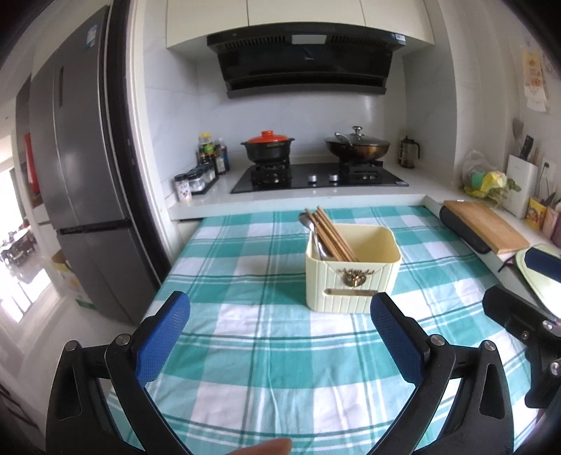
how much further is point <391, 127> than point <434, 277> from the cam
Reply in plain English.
26.8 in.
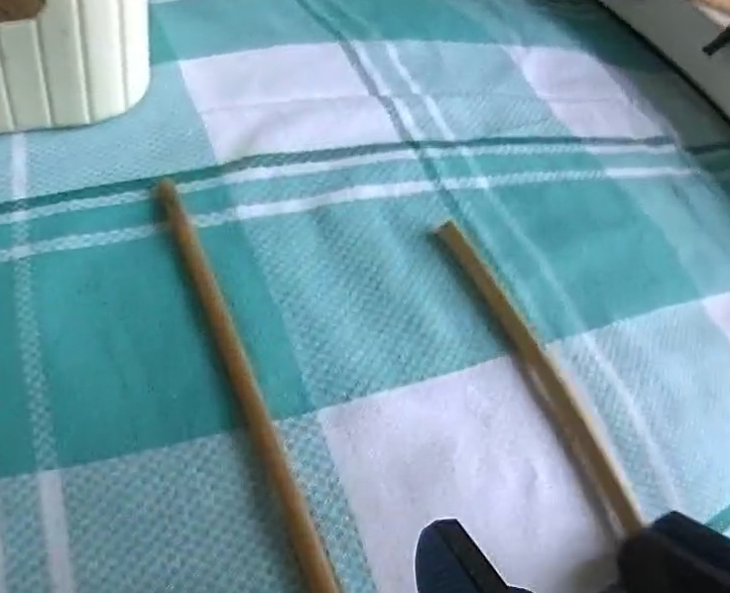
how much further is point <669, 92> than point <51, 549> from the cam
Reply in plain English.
9.9 in.
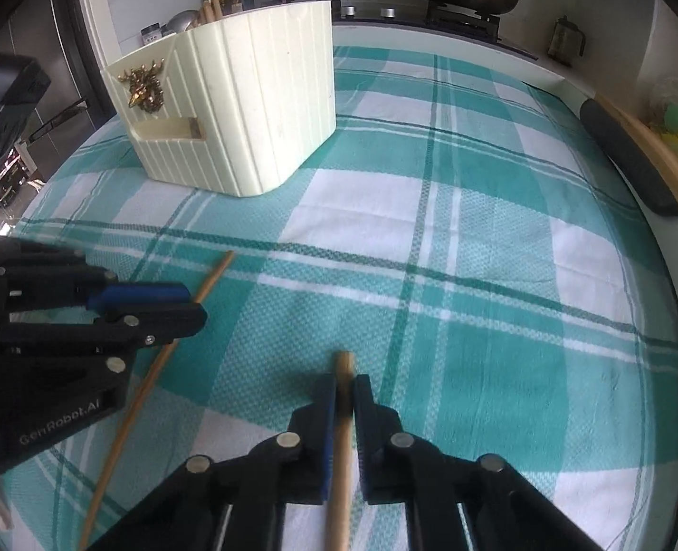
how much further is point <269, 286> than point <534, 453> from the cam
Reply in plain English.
2.3 in.
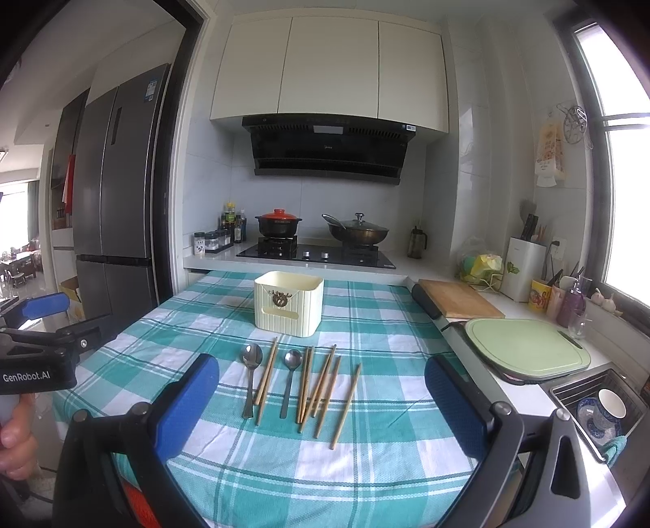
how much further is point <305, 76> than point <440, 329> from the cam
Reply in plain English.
12.5 in.
